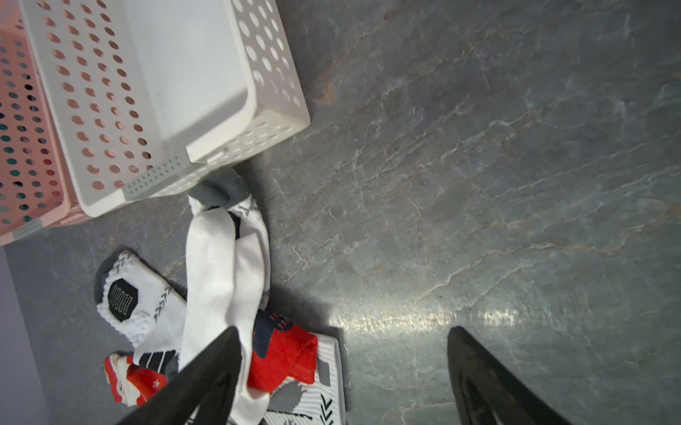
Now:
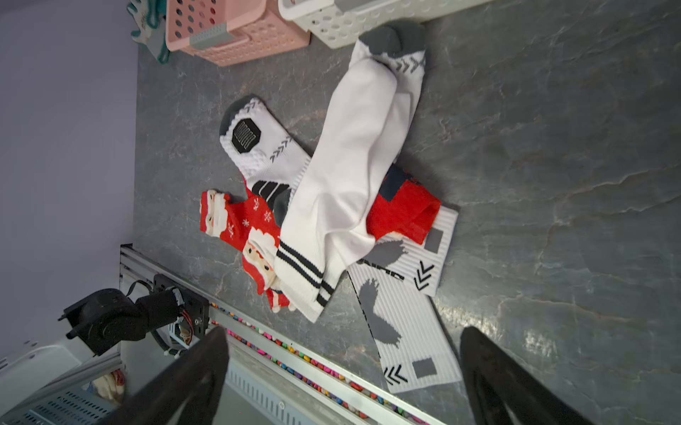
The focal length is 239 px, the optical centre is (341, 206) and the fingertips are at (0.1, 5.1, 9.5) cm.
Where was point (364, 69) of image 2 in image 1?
[199, 228]
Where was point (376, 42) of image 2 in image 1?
[203, 199]
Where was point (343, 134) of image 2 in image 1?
[203, 294]
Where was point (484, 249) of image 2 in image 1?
[371, 365]
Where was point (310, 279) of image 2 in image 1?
out of view
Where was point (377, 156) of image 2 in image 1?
[238, 314]
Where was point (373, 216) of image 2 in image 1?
[255, 374]
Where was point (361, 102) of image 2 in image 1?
[208, 260]
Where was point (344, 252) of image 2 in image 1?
[241, 421]
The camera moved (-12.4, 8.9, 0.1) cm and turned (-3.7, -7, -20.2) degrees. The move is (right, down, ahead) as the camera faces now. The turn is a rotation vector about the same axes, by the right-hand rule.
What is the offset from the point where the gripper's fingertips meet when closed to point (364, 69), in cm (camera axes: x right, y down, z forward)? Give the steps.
Match in image 1: (199, 228)
Lens distortion: small
Without the rotation = (199, 228) rotated by (3.7, 7, 20.2) degrees = (239, 169)
Shift in x = 239 - 364 = -125 px
Pixels from centre = 239 - 341 = -102 px
Depth = (focal length * move right - pixels from centre * move ahead) / shift = (239 * (-12.4) - (-102) * 0.1) / (-125) = (-2963.6 - (-10.2)) / (-125) = -2953.4 / (-125) = 23.6 cm
Right of the camera: about 2.2 cm
Down from the camera: about -12.6 cm
From the fingertips = (right, down, depth) - fingertips = (2.2, -12.6, 23.6) - (0.1, 5.1, 9.5) = (2.1, -17.7, 14.1) cm
Is that point where the fingertips would close? no
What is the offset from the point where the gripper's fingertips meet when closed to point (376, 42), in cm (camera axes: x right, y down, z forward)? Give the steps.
Match in image 1: (203, 199)
Lens distortion: small
Without the rotation = (203, 199) rotated by (3.7, 7, 20.2) degrees = (251, 145)
Shift in x = 251 - 376 = -125 px
Pixels from centre = 251 - 341 = -90 px
Depth = (focal length * move right - pixels from centre * move ahead) / shift = (239 * (-12.4) - (-90) * 0.1) / (-125) = (-2963.6 - (-9)) / (-125) = -2954.6 / (-125) = 23.6 cm
Right of the camera: about 3.4 cm
Down from the camera: about -15.1 cm
From the fingertips = (right, down, depth) - fingertips = (3.4, -15.1, 23.6) - (0.1, 5.1, 9.5) = (3.3, -20.2, 14.1) cm
Is that point where the fingertips would close? no
